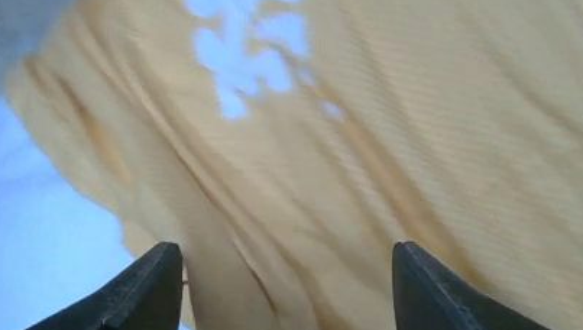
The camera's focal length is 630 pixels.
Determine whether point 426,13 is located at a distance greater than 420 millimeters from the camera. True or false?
False.
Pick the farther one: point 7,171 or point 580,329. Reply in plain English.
When point 7,171 and point 580,329 are compared by camera distance, the farther is point 7,171.
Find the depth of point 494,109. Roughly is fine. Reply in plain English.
Point 494,109 sits 164 millimeters from the camera.
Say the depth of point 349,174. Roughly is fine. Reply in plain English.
Looking through the camera, point 349,174 is about 176 millimeters away.
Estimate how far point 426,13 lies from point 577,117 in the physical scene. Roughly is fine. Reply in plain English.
Point 577,117 and point 426,13 are 48 millimeters apart.
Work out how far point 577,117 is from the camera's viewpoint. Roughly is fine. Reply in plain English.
The distance between the lens and point 577,117 is 156 millimeters.
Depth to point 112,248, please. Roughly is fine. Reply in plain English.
Seen from the camera, point 112,248 lies at a depth of 218 millimeters.
